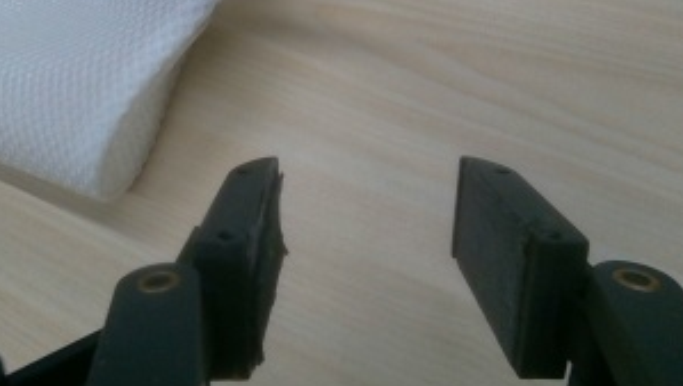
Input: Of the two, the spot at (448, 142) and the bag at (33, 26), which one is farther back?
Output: bag at (33, 26)
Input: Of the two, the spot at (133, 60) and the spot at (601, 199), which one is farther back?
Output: spot at (133, 60)
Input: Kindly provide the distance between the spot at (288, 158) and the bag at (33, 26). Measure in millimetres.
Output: 140
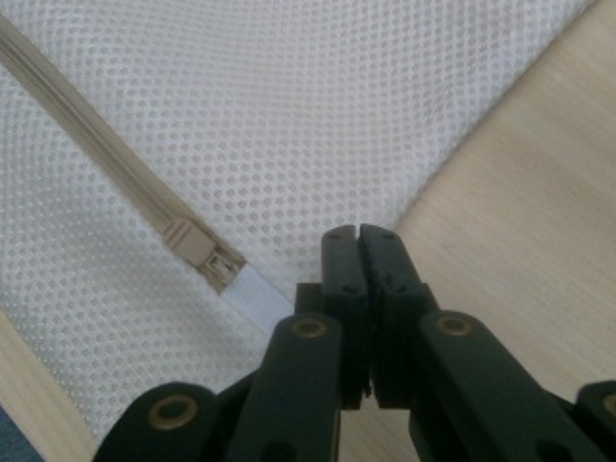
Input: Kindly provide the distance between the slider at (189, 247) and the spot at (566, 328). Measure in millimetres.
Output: 125
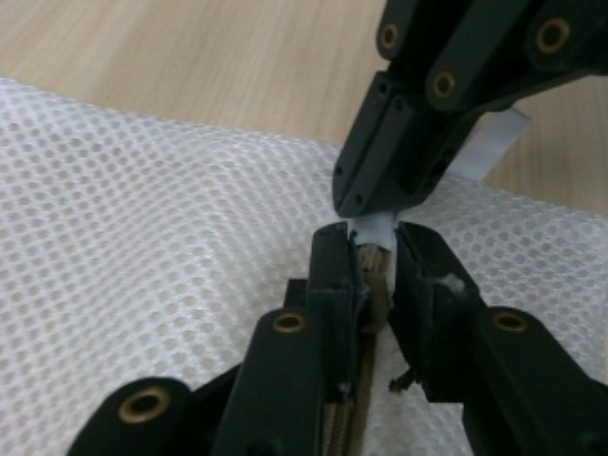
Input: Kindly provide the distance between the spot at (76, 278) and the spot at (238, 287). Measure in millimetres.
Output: 43
